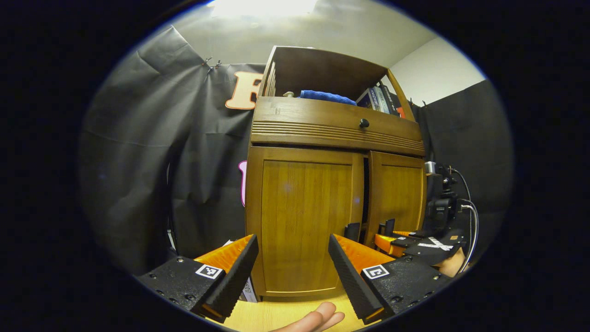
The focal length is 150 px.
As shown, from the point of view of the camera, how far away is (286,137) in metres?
0.316

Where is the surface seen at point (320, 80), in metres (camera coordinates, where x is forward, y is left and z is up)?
(0.646, -0.137, 0.529)

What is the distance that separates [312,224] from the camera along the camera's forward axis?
0.301 meters

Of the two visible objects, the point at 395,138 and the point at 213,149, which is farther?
the point at 213,149

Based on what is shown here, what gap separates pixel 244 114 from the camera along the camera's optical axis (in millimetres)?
693

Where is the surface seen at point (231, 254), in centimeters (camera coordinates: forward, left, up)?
(9.5, 5.3, -8.2)

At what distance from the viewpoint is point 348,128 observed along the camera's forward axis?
0.337 metres

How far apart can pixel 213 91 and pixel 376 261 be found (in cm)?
96.8

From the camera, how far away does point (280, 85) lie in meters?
0.705

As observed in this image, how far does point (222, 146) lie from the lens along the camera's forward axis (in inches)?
25.66

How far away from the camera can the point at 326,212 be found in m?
0.308

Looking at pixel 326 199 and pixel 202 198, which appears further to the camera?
pixel 202 198

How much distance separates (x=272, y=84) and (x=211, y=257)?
2.268 feet

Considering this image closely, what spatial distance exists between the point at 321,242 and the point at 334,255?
8.02 inches

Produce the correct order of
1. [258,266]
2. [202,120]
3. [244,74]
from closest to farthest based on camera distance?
[258,266], [202,120], [244,74]

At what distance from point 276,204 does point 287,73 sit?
69.9 cm

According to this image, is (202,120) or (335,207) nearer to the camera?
(335,207)

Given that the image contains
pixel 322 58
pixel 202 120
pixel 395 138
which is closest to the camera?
pixel 395 138

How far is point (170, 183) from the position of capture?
0.452m

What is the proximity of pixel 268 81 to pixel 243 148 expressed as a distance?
1.261 ft

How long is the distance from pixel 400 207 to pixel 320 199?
0.245 metres

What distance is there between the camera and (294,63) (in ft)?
1.731

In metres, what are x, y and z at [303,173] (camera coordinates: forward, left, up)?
(0.314, -0.019, -0.013)
